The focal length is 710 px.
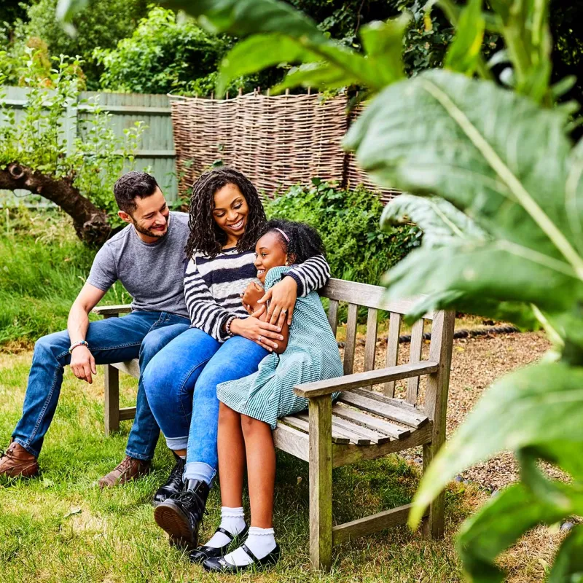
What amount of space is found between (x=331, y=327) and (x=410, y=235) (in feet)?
9.48

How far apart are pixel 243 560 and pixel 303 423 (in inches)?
19.4

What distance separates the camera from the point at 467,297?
67cm

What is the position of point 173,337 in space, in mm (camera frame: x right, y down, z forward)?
(-532, 208, 3197)

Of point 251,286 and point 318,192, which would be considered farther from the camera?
point 318,192

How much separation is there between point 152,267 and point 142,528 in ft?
4.04

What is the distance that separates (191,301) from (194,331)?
0.15m

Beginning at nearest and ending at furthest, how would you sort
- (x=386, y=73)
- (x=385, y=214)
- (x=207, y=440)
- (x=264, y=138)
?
(x=386, y=73) → (x=385, y=214) → (x=207, y=440) → (x=264, y=138)

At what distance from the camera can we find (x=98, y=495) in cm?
296

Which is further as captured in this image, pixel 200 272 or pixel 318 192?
pixel 318 192

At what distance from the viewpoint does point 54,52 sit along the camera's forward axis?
1906 cm

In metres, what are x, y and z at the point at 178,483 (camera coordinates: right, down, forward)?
(-0.43, 0.73, 2.72)

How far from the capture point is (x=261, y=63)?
1.90ft

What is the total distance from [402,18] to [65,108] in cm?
643

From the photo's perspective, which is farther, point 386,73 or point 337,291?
point 337,291

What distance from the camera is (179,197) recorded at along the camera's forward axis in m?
8.96

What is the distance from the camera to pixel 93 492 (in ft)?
9.80

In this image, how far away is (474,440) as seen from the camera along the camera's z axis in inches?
17.8

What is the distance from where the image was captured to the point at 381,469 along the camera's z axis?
3.28m

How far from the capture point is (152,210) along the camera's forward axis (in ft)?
10.6

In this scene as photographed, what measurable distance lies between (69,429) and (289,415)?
164 cm

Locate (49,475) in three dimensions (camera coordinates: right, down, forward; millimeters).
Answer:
(-1080, 820, 3174)

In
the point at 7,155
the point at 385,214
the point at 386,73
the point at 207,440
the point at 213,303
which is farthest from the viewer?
the point at 7,155
